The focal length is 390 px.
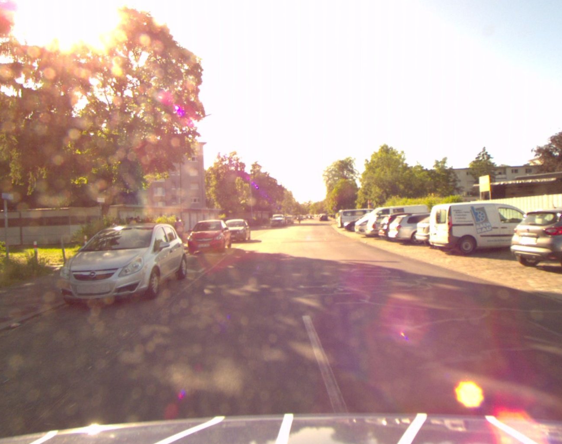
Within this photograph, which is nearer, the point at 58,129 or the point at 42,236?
the point at 58,129

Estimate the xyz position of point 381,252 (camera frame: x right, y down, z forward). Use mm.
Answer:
(4322, 1295, 16704)

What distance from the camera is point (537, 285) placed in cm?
852

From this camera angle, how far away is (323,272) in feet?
36.5

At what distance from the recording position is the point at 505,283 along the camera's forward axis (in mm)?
8901

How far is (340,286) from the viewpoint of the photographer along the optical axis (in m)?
9.04

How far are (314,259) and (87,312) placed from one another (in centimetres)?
837

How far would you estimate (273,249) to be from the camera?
18693 millimetres

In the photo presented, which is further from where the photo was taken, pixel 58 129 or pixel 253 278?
pixel 58 129

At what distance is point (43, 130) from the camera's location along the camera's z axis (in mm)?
15470

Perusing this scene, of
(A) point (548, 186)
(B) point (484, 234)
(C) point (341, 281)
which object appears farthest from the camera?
(A) point (548, 186)

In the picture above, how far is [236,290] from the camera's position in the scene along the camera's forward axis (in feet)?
29.5

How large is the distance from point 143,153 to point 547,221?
18034 millimetres

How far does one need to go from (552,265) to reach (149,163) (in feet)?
61.9

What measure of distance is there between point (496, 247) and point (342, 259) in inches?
206

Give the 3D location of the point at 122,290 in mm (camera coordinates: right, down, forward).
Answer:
(-2752, 1193, 6970)

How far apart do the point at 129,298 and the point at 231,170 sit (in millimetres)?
73425

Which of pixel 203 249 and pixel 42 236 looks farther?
pixel 42 236

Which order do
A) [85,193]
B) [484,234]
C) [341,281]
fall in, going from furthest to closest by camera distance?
[85,193], [484,234], [341,281]

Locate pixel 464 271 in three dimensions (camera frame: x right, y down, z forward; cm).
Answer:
(509, 136, 1073)

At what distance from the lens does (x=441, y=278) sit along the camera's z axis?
9.57 m

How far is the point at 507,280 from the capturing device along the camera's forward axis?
909 centimetres

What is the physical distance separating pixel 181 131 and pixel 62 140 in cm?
966
